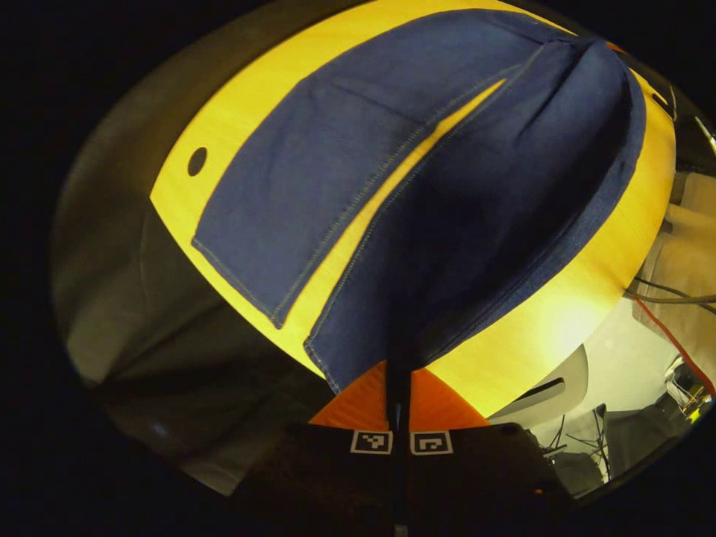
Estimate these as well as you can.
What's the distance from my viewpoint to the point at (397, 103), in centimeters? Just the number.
20.1
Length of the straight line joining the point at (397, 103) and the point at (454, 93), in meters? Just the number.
0.066
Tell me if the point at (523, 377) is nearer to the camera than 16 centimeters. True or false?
False.
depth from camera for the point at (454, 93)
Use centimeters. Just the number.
17.8
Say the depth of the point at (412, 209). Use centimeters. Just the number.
22.2
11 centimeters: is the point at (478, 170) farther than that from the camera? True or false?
True.
